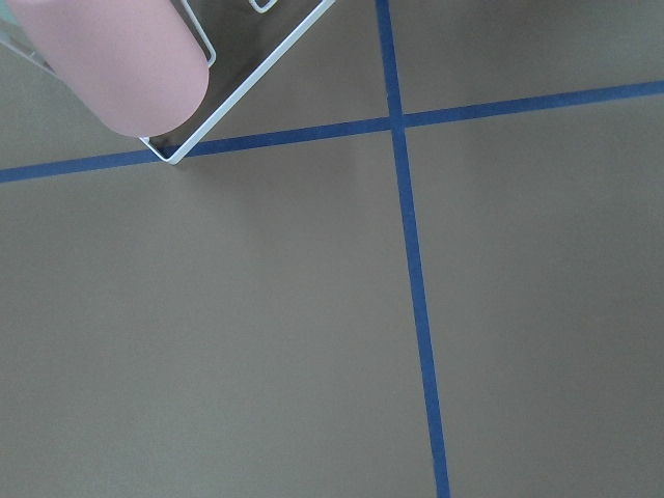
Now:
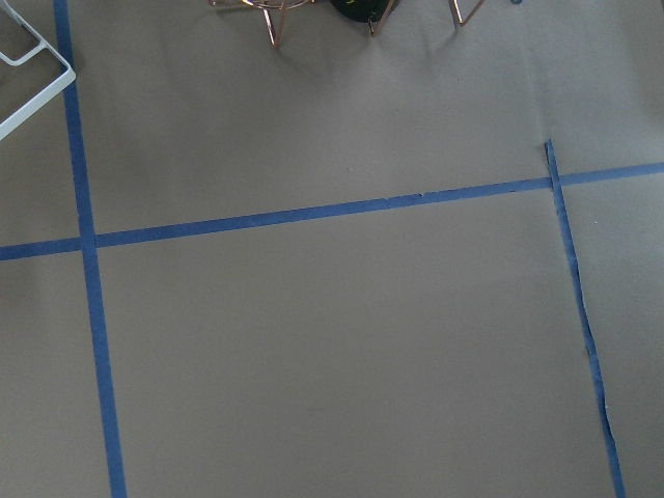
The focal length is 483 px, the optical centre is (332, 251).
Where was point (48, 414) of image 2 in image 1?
[363, 282]
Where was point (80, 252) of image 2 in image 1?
[389, 131]
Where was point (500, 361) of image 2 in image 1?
out of view
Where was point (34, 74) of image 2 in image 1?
out of view
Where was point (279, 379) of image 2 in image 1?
[581, 267]
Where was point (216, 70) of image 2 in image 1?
out of view
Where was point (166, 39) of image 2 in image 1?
out of view
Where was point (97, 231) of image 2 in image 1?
[404, 111]
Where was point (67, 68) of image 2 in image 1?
out of view
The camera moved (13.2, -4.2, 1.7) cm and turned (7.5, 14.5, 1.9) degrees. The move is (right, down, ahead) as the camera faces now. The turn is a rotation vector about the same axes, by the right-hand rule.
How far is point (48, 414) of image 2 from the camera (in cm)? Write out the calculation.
Same point in image 1: (363, 282)
Lens distortion: small
With the camera's turn undone = (363, 282) rotated by (-7.5, -14.5, -1.9) degrees = (241, 349)
Parallax in x = 241 - 48 = 193 px
Pixels from centre = 241 - 332 = -91 px
Depth = (focal length * move right - pixels from centre * move ahead) / parallax = (483 * 13.2 - (-91) * 1.7) / 193 = (6375.6 - (-154.7)) / 193 = 6530.3 / 193 = 33.8 cm
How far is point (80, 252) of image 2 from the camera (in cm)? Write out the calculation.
Same point in image 1: (389, 131)
Lens distortion: small
With the camera's turn undone = (389, 131) rotated by (-7.5, -14.5, -1.9) degrees = (263, 197)
Parallax in x = 263 - 80 = 183 px
Pixels from centre = 263 - 332 = -69 px
Depth = (focal length * move right - pixels from centre * move ahead) / parallax = (483 * 13.2 - (-69) * 1.7) / 183 = (6375.6 - (-117.3)) / 183 = 6492.9 / 183 = 35.5 cm
